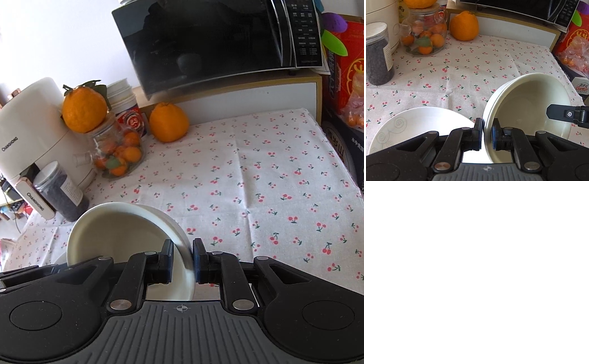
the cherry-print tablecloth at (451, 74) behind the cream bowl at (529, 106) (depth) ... 170 mm.
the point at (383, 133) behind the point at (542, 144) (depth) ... 102 mm.
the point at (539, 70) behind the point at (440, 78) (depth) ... 120 mm.
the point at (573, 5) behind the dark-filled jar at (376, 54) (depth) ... 193 mm.
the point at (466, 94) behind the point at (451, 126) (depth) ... 100 mm.
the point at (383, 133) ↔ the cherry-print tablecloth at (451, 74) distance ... 210 mm.
